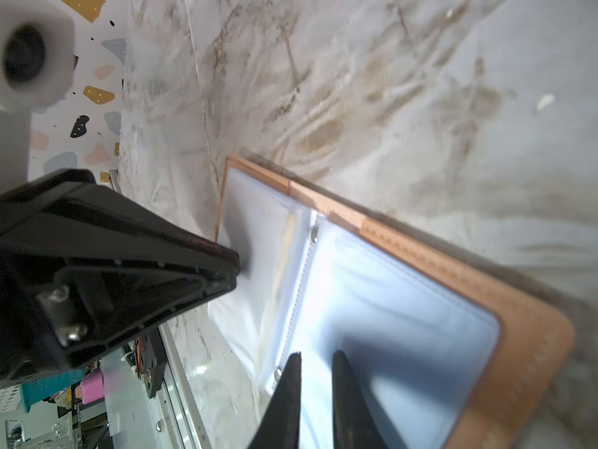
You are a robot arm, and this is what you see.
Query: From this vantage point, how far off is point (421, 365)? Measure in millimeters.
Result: 74 mm
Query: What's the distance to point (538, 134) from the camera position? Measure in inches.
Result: 2.2 in
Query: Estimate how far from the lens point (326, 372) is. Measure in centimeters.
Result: 10.3 cm
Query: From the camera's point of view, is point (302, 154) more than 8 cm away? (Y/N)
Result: Y
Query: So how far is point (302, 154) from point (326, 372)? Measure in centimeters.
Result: 8.9 cm
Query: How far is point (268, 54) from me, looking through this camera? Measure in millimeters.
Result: 134 mm
